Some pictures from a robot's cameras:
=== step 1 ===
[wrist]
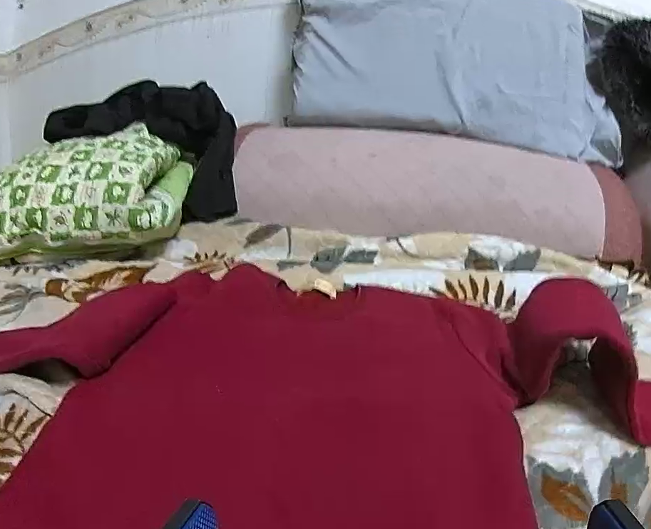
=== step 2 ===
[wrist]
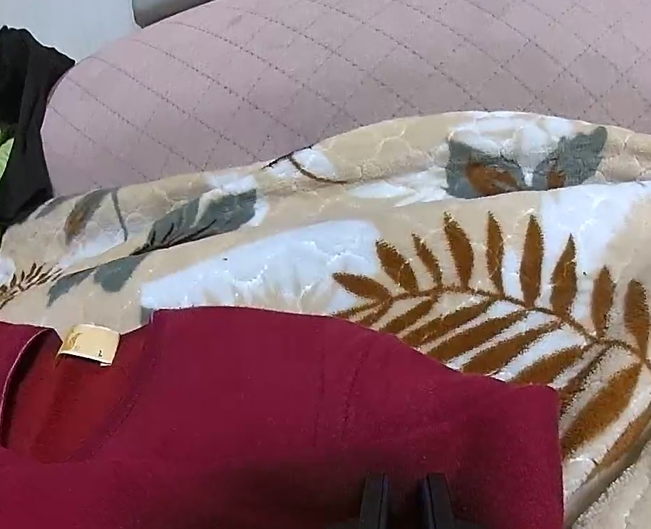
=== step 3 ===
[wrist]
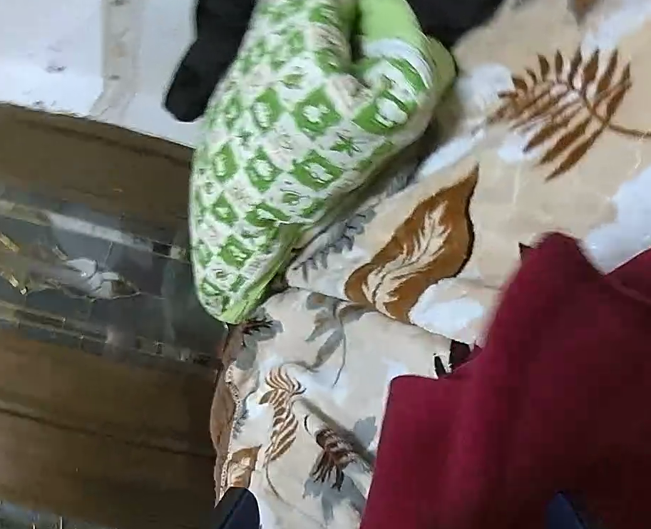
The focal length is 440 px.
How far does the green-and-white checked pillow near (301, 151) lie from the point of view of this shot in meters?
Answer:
approx. 0.385 m
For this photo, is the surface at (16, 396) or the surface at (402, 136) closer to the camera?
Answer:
the surface at (402, 136)
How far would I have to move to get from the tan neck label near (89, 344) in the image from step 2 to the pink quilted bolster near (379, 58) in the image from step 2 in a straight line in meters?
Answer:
approx. 0.268 m
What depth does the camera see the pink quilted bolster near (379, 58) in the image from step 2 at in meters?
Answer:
approx. 0.306 m
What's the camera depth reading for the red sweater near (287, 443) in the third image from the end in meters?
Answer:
approx. 0.273 m
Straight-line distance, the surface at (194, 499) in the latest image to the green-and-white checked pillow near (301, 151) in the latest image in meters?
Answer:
approx. 0.942 m
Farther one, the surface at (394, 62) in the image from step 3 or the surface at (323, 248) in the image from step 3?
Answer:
the surface at (323, 248) in the image from step 3
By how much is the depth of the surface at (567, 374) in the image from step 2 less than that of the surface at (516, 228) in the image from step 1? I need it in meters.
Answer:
0.519 m
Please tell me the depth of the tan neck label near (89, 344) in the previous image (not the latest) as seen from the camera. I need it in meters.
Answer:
approx. 0.201 m
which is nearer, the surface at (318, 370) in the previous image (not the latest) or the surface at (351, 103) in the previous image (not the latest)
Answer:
the surface at (318, 370) in the previous image (not the latest)
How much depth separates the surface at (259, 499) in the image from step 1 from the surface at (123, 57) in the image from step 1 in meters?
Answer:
approx. 0.731 m
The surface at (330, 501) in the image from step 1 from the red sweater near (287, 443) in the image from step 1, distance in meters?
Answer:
approx. 0.059 m
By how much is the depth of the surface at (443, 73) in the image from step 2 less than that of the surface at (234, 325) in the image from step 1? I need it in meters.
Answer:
0.118 m
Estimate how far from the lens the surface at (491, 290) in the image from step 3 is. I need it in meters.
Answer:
approx. 0.253 m
